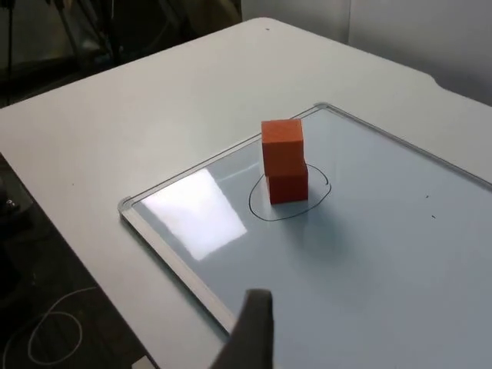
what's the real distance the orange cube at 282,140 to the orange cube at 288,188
74 millimetres.
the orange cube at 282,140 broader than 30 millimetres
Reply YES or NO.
YES.
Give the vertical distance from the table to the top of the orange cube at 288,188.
54 millimetres.
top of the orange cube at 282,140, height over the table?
106 millimetres.
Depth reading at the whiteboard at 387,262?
526 millimetres.
